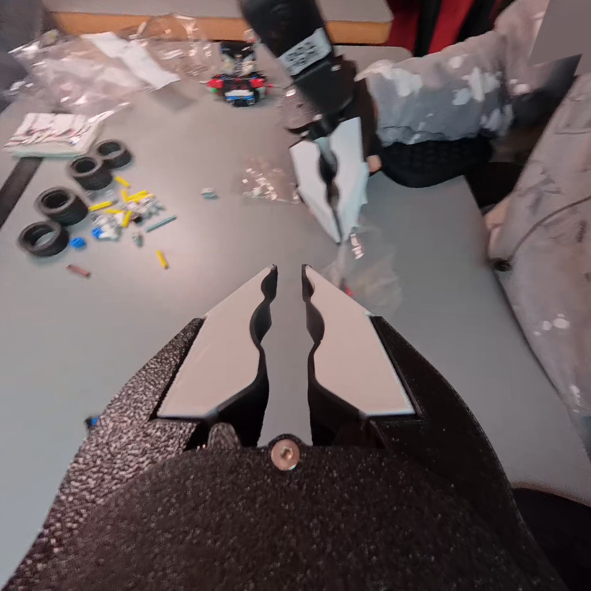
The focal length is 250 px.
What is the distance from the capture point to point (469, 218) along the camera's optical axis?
0.314 meters

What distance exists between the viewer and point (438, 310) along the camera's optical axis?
259mm

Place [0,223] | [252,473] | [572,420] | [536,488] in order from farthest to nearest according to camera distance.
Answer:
[0,223]
[572,420]
[536,488]
[252,473]

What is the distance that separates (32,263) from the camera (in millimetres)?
270

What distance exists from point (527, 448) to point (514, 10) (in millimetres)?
473

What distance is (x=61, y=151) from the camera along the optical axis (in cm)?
33.4

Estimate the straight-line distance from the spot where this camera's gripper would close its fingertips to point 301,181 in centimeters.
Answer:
11.2

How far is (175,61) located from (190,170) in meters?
0.223

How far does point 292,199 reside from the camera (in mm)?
319

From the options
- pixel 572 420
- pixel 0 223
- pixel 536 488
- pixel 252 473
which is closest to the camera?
pixel 252 473

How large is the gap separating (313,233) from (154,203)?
20.0 centimetres

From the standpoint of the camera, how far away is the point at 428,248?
0.293 metres

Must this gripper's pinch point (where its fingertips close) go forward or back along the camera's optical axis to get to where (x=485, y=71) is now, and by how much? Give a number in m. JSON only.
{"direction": "forward", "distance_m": 0.144}

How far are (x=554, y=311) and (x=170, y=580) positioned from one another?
315mm

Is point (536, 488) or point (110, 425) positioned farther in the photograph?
point (536, 488)

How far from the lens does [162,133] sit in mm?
369

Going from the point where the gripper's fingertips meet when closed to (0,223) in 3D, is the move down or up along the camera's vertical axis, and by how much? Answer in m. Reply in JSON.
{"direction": "up", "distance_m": 0.070}

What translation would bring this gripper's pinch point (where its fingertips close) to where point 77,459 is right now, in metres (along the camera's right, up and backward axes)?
(-0.054, -0.055, 0.091)

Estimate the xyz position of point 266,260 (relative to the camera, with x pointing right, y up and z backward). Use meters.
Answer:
(-0.033, 0.039, -0.280)

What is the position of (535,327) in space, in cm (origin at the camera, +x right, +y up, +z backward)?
(22.6, -3.0, -23.4)

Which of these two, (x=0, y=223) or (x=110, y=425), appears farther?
(x=0, y=223)

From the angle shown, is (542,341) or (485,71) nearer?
(542,341)

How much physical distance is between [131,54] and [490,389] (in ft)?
2.089

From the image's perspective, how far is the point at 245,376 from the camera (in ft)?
0.239

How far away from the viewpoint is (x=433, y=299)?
0.868 feet

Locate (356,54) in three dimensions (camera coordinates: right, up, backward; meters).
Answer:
(0.118, 0.468, -0.481)

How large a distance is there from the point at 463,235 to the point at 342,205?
0.638 ft
